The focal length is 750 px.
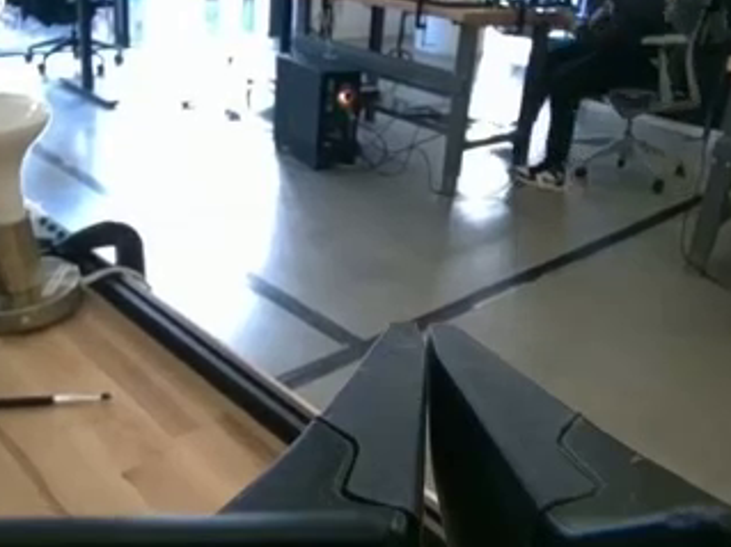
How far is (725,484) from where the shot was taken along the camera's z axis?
69.98 inches

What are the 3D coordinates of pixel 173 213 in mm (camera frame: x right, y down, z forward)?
(-765, -241, 2962)

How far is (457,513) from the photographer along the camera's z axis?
0.292 feet

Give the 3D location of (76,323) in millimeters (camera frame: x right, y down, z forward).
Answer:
(-235, 40, 609)

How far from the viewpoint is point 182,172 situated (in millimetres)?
3404

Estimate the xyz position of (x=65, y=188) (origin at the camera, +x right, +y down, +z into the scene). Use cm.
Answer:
(-126.4, -36.0, 312.1)

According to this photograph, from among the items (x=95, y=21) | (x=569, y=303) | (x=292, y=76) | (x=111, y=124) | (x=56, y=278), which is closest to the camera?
(x=56, y=278)

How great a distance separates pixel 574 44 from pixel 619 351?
1754 millimetres

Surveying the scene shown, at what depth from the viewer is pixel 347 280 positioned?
2.563 meters

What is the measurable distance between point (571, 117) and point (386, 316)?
1733 millimetres

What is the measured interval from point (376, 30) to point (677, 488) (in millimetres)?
4125

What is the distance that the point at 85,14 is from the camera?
4.390 metres

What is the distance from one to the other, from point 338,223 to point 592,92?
1.431m

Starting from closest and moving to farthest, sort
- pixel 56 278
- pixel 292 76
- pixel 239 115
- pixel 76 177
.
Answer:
pixel 56 278
pixel 76 177
pixel 292 76
pixel 239 115

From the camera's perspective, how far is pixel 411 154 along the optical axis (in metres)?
3.759

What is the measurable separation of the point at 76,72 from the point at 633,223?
3.465 meters

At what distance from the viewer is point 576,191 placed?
355.2 cm

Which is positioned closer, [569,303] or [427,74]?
[569,303]

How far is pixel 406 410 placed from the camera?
7.7 cm

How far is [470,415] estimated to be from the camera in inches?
3.15

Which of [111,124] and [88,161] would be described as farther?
[111,124]

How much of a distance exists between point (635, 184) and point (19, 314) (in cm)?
356.9

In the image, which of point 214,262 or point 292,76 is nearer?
point 214,262
